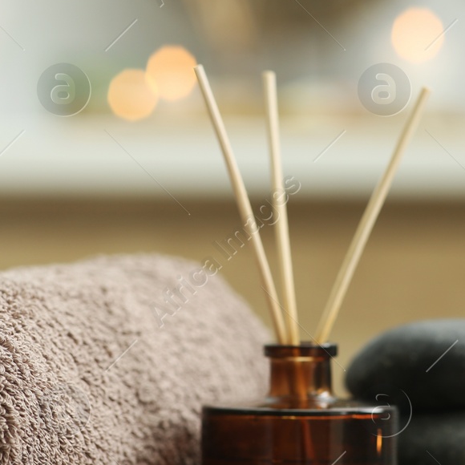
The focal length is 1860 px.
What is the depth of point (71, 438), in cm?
70.2
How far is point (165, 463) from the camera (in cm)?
76.8
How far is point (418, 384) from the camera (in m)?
0.810
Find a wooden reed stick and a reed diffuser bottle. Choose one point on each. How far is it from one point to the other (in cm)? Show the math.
Wooden reed stick: pixel (243, 203), depth: about 76.6 cm
Reed diffuser bottle: pixel (298, 415), depth: about 72.6 cm
Offset in the image plane: about 8.7 cm
Depth offset = 76.6 - 72.6 = 4.0 cm
Distance = sqrt(offset in the image plane^2 + depth offset^2) = sqrt(8.7^2 + 4.0^2) = 9.6 cm
